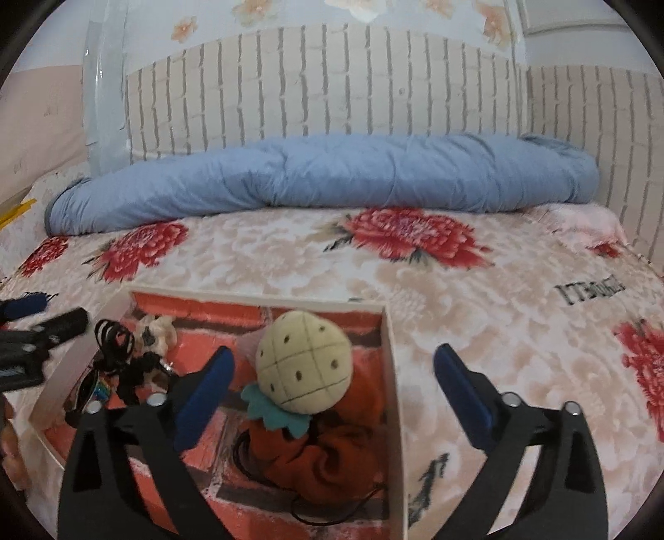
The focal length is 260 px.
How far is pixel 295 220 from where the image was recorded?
1.663ft

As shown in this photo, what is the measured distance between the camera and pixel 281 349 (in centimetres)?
13.1

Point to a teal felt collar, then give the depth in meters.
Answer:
[275,412], 0.128 meters

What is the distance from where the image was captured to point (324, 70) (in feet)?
2.383

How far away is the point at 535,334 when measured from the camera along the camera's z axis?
0.219 metres

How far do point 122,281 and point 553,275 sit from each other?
0.742 metres

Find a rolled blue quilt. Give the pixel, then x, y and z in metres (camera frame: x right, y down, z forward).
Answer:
[324,178], at (-0.019, -0.205, 0.531)

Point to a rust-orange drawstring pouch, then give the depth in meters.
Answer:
(324, 452), 0.115 meters

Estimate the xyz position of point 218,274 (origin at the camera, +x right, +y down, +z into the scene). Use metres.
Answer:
(-0.163, 0.002, 0.342)

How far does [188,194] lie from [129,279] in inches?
10.88

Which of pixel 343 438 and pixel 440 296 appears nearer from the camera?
pixel 343 438

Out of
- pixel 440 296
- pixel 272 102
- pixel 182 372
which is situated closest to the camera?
pixel 182 372

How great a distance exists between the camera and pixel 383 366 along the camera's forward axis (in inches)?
8.38

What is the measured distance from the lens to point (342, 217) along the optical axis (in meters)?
0.524

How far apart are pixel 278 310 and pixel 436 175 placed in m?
0.474

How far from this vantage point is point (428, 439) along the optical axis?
0.152m

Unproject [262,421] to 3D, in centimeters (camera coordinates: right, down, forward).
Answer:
(-4.1, 8.6, 12.7)

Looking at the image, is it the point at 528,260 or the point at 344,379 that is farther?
the point at 528,260

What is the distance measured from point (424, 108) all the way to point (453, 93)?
0.157 meters

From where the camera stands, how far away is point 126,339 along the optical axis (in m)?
0.182

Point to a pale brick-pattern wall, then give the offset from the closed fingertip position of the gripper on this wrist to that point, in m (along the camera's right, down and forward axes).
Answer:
(315,83), offset (-0.066, -0.731, 0.624)
